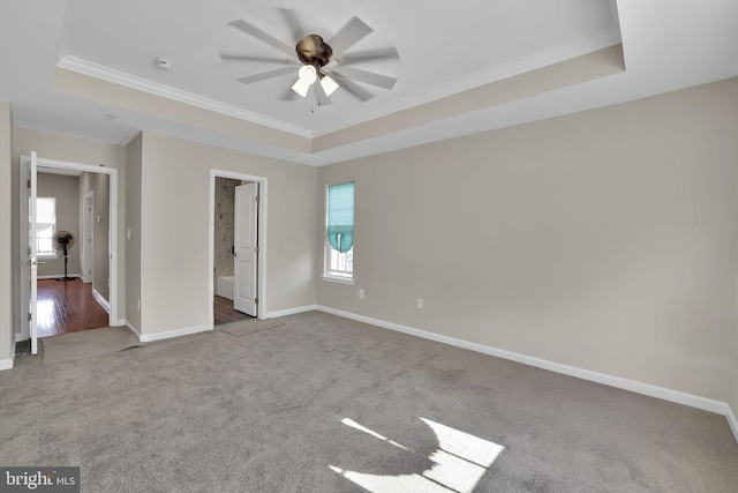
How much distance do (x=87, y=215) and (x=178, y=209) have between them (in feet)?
16.2

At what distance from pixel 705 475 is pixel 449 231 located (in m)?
2.80

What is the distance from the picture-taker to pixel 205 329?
4473mm

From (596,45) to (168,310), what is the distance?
496cm

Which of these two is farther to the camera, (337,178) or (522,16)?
(337,178)

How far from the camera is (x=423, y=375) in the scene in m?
3.18

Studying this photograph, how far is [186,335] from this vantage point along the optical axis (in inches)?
167

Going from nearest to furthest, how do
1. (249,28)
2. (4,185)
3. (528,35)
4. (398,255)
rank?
(249,28) → (528,35) → (4,185) → (398,255)

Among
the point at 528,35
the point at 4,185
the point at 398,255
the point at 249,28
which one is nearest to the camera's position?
the point at 249,28

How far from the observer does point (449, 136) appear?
400 cm

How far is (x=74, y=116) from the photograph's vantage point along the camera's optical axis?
3.39 m

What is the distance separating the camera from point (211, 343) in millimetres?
3973

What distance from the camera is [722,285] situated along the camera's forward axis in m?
2.56

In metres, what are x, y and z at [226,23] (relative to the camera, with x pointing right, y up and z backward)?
(-0.98, 1.54, -2.35)

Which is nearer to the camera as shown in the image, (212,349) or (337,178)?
(212,349)

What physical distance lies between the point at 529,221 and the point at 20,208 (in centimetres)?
556

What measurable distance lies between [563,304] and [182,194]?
4.46 meters

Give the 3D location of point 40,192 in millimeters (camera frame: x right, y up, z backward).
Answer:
(-7815, 1291, -8109)

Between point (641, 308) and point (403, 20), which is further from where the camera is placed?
point (641, 308)

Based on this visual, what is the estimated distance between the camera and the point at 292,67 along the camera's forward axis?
2.56 metres

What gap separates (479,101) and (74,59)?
11.4 ft

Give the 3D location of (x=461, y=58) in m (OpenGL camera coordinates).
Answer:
(0.75, 1.53, -2.77)

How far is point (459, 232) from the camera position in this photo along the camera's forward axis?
158 inches
